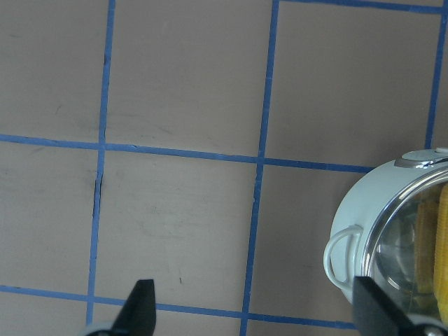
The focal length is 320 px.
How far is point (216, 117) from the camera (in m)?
0.481
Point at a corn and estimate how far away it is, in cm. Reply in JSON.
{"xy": [427, 213], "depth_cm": 43.8}
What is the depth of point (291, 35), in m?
0.470
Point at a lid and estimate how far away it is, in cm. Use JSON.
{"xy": [404, 258], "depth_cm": 44.3}
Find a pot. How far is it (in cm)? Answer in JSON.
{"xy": [372, 243], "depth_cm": 35.0}
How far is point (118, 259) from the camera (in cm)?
49.8
